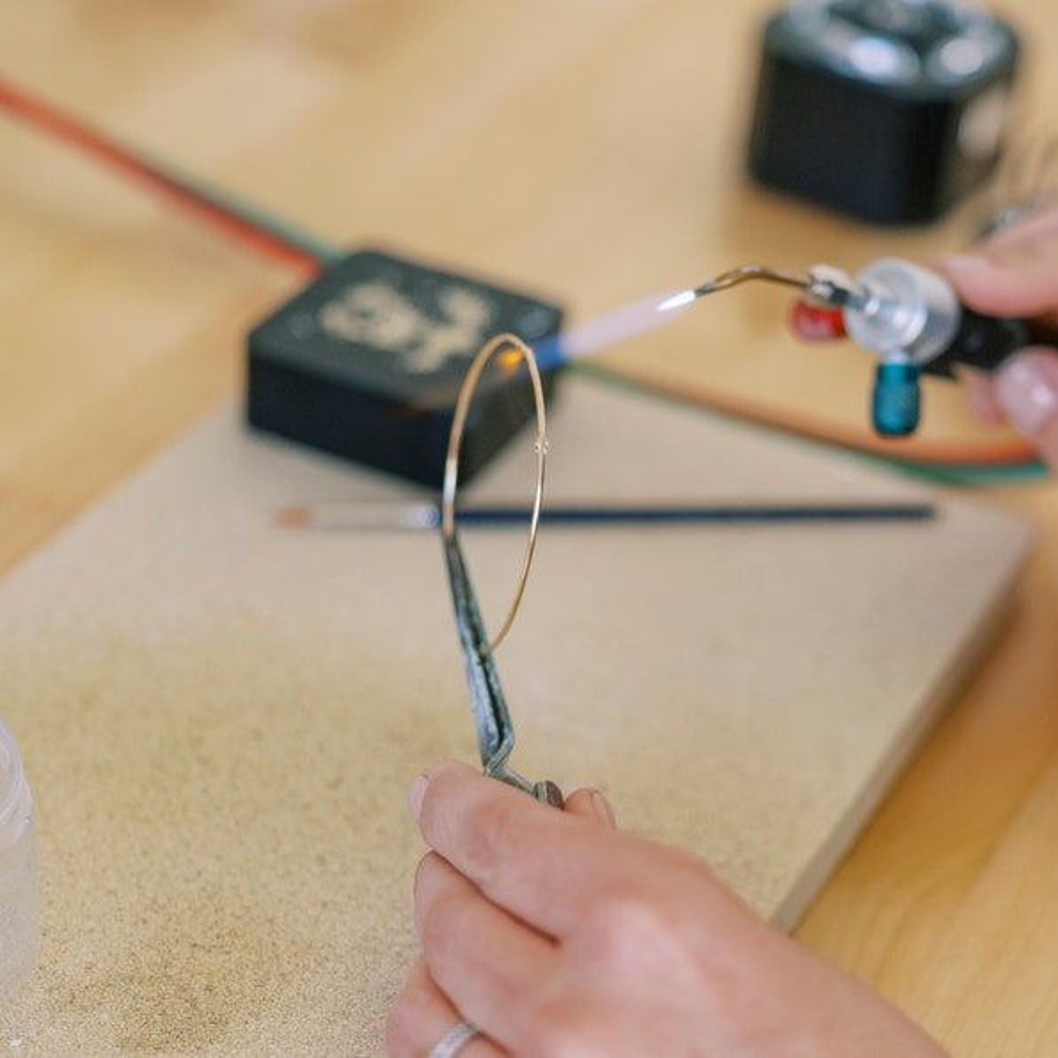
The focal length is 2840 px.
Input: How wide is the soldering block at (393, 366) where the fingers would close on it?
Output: 81 mm
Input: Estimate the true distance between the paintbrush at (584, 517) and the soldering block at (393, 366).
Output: 65 mm
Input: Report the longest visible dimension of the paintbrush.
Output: 176 mm
